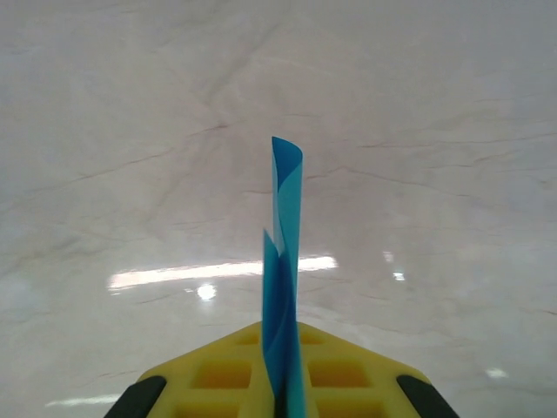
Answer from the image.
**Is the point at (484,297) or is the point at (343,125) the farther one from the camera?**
The point at (484,297)

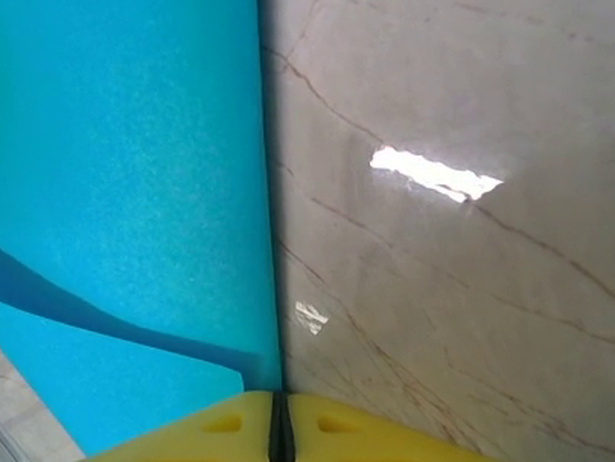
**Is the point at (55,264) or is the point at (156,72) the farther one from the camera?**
The point at (55,264)

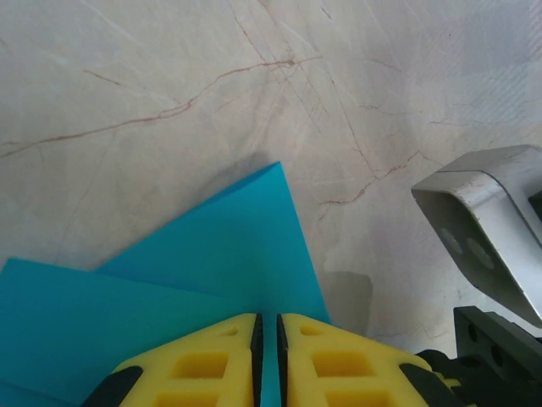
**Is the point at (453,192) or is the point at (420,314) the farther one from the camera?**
The point at (420,314)

